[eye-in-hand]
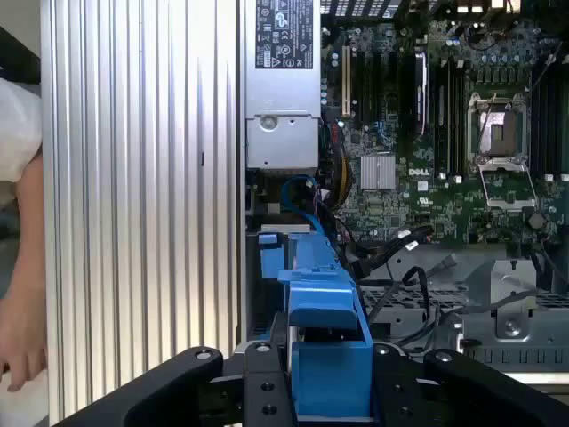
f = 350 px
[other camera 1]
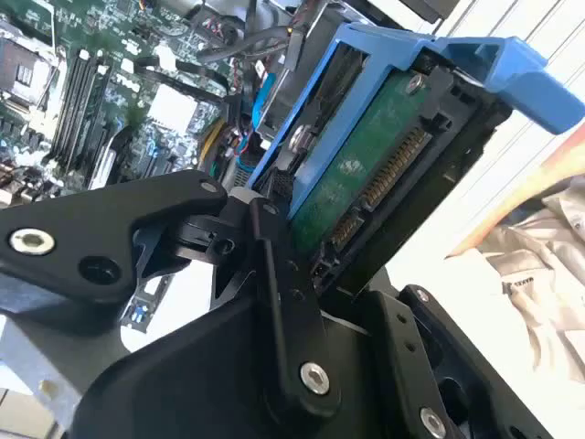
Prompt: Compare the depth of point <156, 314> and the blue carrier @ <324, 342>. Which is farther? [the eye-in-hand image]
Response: point <156, 314>

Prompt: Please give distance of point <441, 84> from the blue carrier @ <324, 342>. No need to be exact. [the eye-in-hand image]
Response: around 17 inches

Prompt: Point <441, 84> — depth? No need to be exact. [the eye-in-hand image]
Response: around 17 inches

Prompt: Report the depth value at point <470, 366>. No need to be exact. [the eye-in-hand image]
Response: around 4 inches

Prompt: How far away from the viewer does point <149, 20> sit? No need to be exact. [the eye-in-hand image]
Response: around 19 inches

